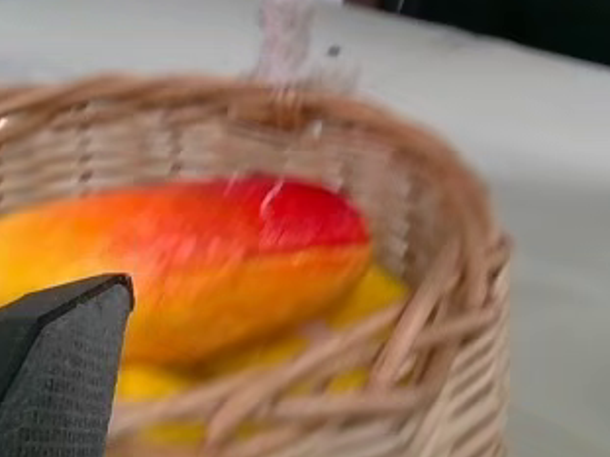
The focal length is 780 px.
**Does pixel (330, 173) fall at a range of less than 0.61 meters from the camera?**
yes

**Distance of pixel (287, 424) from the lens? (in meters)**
roughly 0.135 meters

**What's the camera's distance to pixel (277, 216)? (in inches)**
roughly 8.1 inches

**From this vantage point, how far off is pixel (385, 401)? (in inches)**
roughly 5.5 inches

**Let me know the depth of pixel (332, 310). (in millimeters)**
roughly 214 millimeters

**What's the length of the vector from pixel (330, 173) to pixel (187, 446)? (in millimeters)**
roughly 160 millimeters

